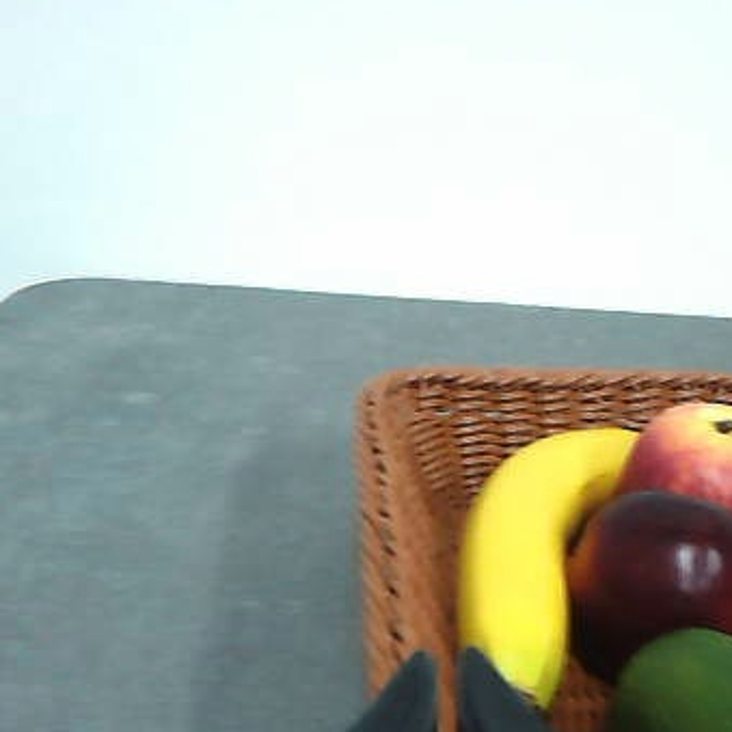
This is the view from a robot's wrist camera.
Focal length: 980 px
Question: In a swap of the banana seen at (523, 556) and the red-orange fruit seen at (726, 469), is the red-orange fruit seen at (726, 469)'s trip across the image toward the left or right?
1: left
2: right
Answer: 1: left

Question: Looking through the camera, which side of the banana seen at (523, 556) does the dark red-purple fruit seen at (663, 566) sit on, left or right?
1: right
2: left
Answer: 1: right

